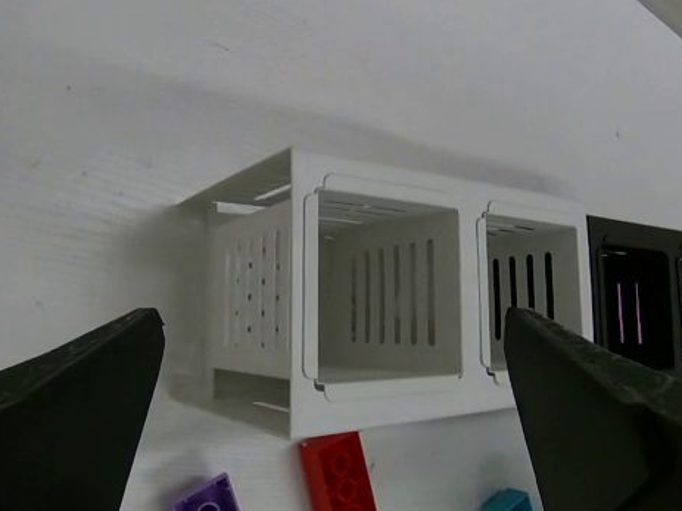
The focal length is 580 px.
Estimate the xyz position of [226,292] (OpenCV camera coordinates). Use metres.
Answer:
(-0.057, 0.018, 0.289)

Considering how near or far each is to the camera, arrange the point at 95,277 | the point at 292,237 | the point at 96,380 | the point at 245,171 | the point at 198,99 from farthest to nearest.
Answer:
1. the point at 198,99
2. the point at 95,277
3. the point at 245,171
4. the point at 292,237
5. the point at 96,380

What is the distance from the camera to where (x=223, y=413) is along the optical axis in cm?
30.1

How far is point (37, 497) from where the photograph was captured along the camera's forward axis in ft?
0.308

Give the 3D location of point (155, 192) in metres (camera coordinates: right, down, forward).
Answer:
(-0.101, -0.034, 0.315)

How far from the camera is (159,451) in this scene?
0.300m

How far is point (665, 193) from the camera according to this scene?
0.636m

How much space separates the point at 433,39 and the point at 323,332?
257 millimetres

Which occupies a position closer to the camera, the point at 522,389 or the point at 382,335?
the point at 522,389

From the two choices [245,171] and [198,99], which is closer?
[245,171]

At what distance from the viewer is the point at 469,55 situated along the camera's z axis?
474 mm

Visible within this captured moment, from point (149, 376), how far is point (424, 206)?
5.79 inches

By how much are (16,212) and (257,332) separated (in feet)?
0.433

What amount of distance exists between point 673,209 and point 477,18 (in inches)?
13.45

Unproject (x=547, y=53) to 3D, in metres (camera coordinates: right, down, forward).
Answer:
(0.195, -0.190, 0.538)

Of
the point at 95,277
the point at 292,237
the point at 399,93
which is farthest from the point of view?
the point at 399,93

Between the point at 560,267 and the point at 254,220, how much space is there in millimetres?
171

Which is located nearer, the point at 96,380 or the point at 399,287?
the point at 96,380

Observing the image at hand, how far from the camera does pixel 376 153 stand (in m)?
0.405

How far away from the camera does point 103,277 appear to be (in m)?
0.294

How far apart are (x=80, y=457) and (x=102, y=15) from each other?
10.75 inches

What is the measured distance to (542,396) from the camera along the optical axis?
12.0cm

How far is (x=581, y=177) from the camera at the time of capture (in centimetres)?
54.6
